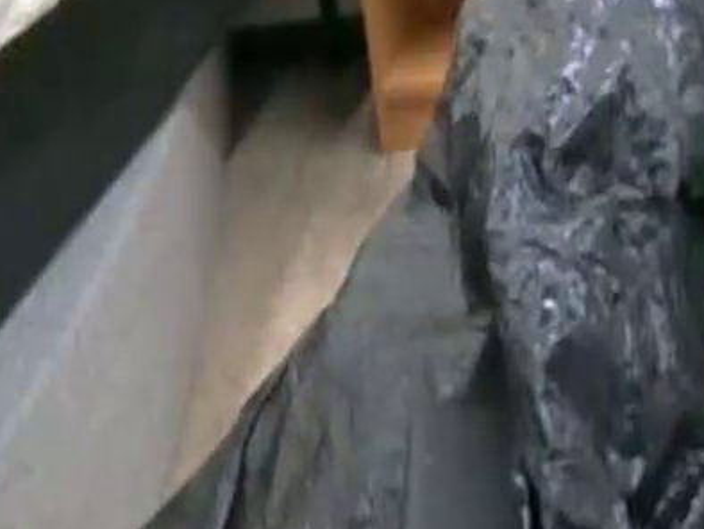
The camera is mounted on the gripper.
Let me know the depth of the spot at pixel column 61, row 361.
It's about 55.6 cm away.

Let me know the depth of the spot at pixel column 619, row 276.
It's about 10.9 cm away.

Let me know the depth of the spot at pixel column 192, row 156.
It's about 85.1 cm away.

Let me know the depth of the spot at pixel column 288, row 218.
It's about 102.2 cm away.

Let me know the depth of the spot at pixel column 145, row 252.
It's about 69.1 cm away.

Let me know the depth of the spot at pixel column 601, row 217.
It's about 11.4 cm away.

